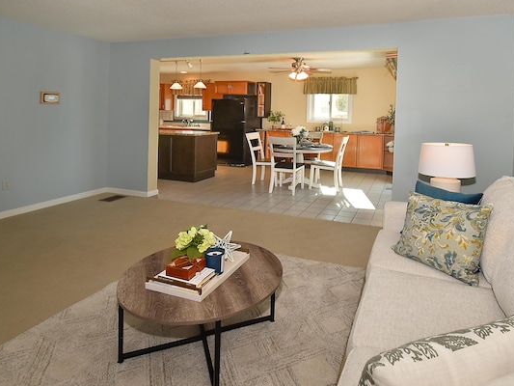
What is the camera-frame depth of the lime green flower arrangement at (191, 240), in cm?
196.2
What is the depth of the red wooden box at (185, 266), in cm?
194.2
